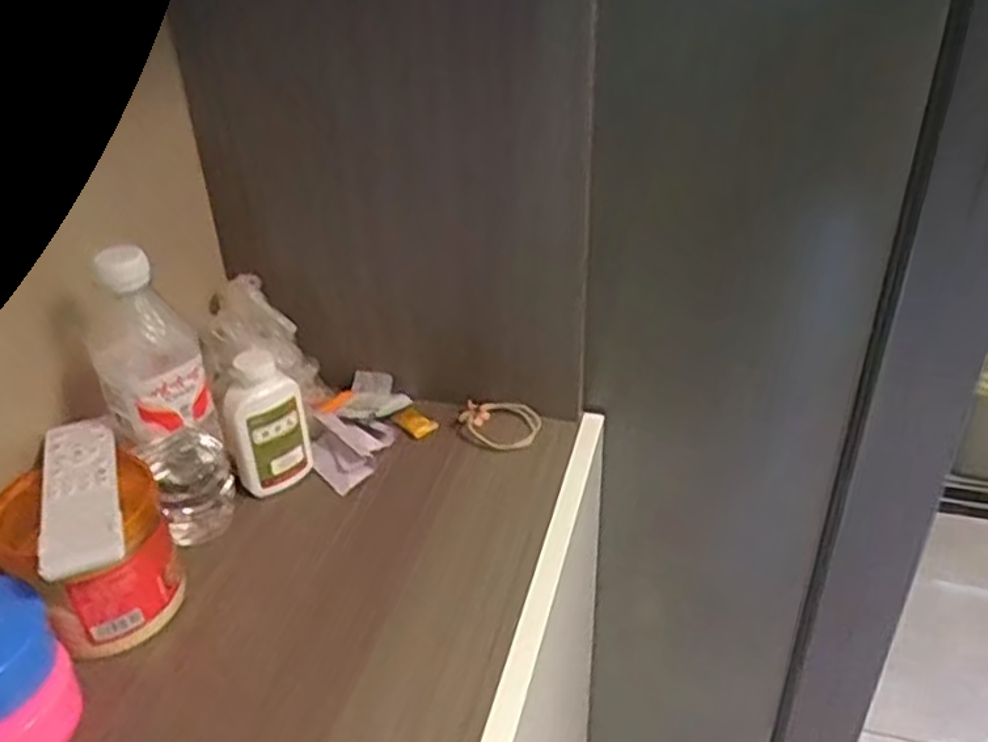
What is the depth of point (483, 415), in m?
0.747
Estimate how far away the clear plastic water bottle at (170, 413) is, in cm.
59.8
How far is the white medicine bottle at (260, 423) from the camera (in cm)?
66.7
